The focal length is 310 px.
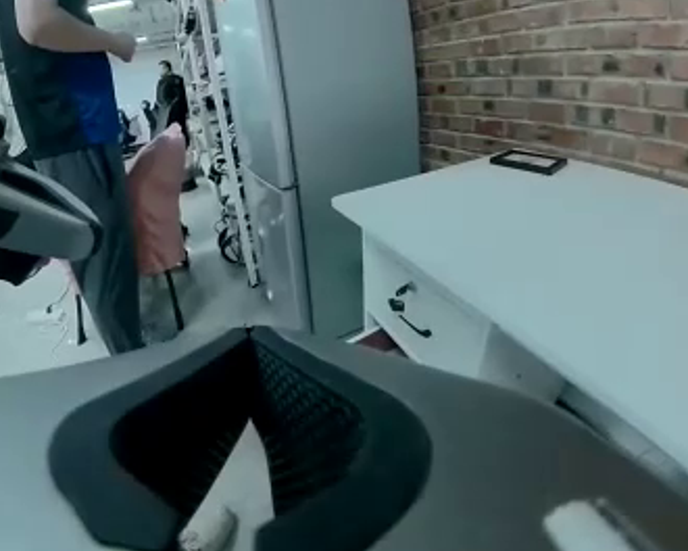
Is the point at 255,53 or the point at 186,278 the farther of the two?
the point at 186,278

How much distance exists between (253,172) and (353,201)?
65.7 centimetres

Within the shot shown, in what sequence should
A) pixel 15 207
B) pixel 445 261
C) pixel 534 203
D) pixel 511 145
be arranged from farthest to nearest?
pixel 511 145 > pixel 534 203 > pixel 445 261 > pixel 15 207

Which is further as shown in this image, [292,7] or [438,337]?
[292,7]

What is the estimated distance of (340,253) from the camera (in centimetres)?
111.6

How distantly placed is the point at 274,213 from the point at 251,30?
0.59 meters

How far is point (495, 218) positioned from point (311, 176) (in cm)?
55.8

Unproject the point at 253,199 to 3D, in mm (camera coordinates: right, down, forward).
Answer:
(-374, -311, 1250)

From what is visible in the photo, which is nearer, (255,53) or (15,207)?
(15,207)

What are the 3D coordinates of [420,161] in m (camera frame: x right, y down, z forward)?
(0.315, -0.429, 1.207)

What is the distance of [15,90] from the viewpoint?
411 millimetres

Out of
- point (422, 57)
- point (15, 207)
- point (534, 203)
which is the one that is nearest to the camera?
point (15, 207)

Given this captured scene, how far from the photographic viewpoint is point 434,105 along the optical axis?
3.394 ft

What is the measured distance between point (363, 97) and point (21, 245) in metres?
0.97

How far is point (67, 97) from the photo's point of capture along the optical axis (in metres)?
0.49

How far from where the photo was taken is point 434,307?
542 millimetres

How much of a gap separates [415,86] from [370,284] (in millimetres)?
728

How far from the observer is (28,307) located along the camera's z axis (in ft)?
4.44

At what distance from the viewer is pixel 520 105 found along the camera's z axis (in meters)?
0.78

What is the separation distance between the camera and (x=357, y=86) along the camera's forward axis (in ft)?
2.81

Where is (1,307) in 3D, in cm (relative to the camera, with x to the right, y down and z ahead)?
(-208.9, 39.6, 130.2)

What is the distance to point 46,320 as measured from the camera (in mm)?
1306

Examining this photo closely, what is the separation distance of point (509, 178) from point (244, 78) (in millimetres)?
825
